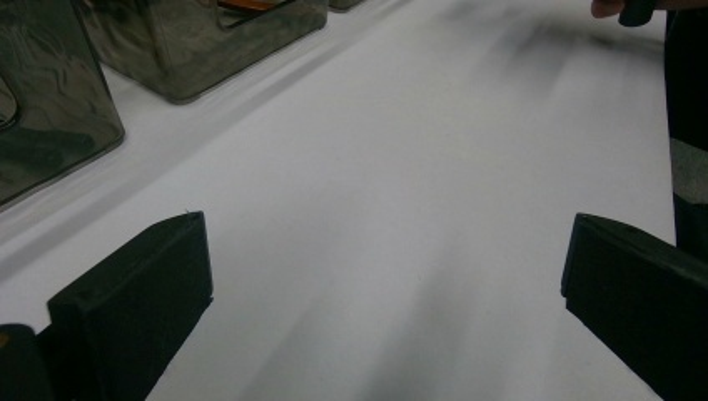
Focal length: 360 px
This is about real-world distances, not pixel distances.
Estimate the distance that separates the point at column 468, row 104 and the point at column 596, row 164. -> 0.086 m
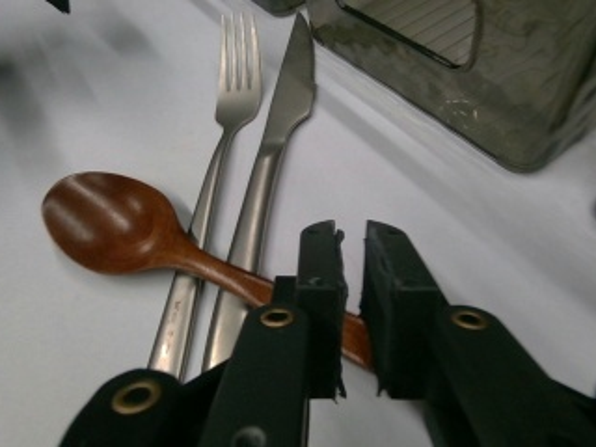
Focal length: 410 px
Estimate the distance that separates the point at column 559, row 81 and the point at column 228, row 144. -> 0.135 m
